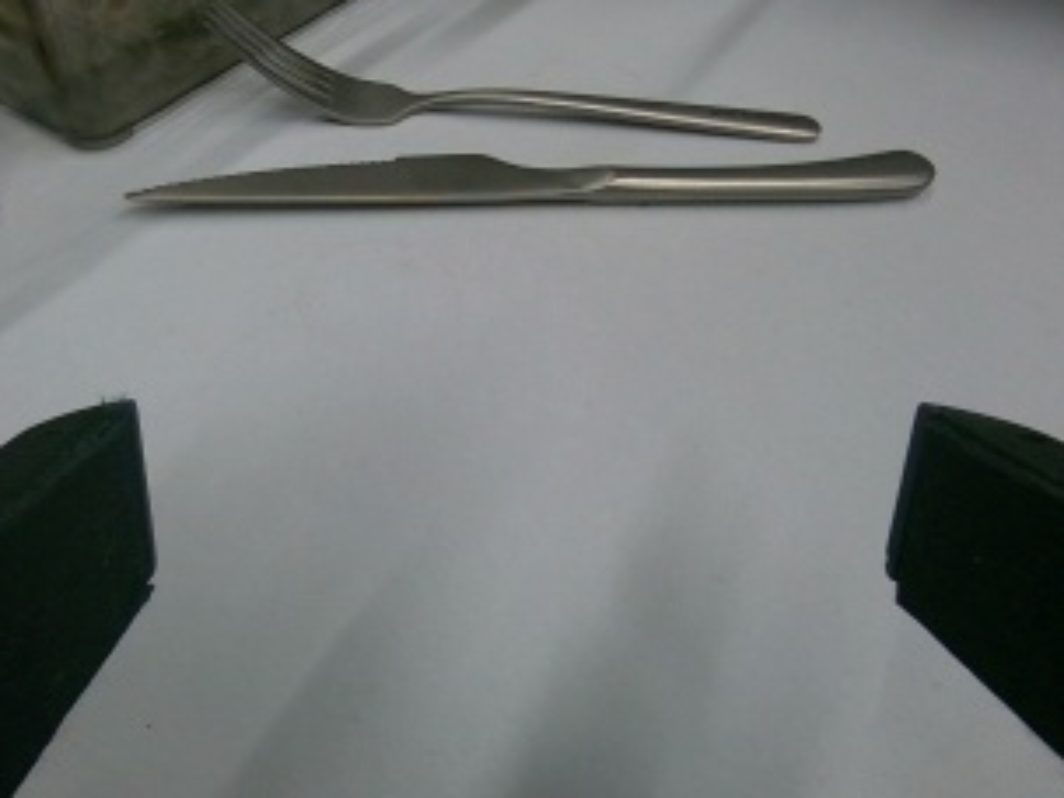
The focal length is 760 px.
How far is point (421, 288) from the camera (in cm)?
19.0
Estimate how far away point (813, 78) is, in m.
0.274
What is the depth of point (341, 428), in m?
0.163
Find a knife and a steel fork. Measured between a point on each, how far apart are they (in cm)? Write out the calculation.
Knife: pixel (411, 180), depth ≈ 21.1 cm
Steel fork: pixel (355, 103), depth ≈ 23.3 cm
Difference in the image plane ≈ 3.5 cm
Depth difference = 23.3 - 21.1 = 2.2 cm
Straight-line distance = √(difference in the image plane² + depth difference²) = √(3.5² + 2.2²) = 4.1 cm
